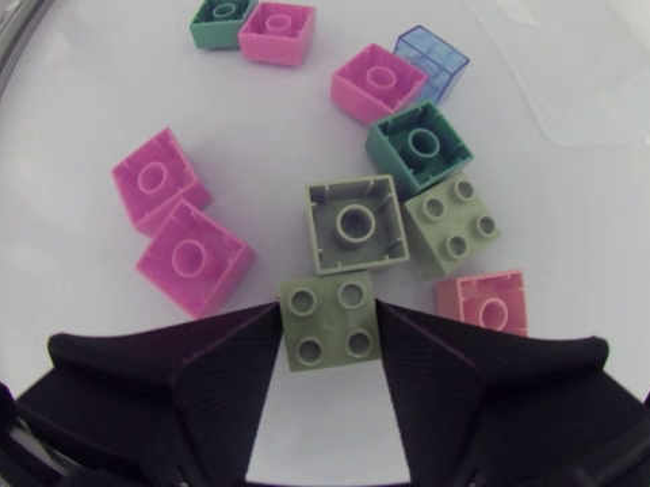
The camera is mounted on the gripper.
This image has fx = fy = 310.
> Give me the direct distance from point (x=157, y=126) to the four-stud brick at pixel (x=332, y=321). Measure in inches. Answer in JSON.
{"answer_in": 5.0}
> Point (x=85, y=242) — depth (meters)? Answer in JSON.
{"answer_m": 0.117}
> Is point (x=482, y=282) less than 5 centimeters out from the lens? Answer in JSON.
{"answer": false}
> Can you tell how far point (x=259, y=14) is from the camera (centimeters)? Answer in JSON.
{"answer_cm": 12.6}
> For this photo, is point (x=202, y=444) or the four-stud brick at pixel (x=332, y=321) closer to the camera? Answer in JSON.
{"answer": "point (x=202, y=444)"}
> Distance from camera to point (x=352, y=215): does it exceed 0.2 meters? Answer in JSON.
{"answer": false}
